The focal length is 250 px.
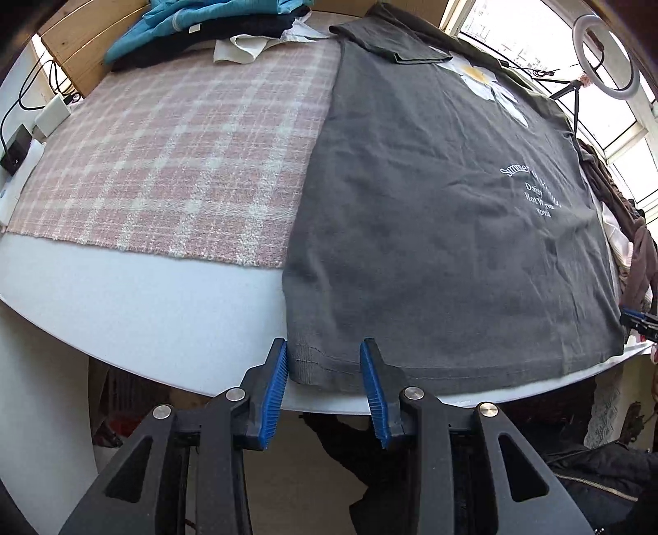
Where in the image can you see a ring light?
(605, 54)

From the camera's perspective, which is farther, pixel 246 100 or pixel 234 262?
pixel 246 100

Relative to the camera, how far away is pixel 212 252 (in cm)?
15.7

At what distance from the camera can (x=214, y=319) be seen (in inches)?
5.73

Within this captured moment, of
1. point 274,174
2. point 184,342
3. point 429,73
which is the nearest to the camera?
point 184,342

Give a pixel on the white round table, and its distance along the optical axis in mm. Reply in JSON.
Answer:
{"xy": [144, 312], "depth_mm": 139}

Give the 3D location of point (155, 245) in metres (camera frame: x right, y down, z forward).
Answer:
(-0.123, -0.024, 0.153)

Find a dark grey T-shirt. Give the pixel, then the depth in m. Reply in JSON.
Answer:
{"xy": [444, 214], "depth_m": 0.183}

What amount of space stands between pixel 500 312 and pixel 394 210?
120 mm

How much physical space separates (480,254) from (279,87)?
0.259 metres

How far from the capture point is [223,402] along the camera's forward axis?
0.072 m

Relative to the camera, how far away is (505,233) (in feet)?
0.612

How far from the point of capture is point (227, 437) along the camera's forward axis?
57 millimetres

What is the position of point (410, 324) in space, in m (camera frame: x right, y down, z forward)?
(0.056, 0.031, 0.158)

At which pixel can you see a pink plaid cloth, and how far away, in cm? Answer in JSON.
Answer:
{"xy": [172, 164], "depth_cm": 17.3}

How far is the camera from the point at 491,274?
0.174 meters

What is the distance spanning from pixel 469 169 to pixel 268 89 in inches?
8.83

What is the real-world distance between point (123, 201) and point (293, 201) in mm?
150

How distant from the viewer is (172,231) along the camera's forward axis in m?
0.157

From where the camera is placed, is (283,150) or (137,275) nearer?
(137,275)

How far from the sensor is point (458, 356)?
0.154 m
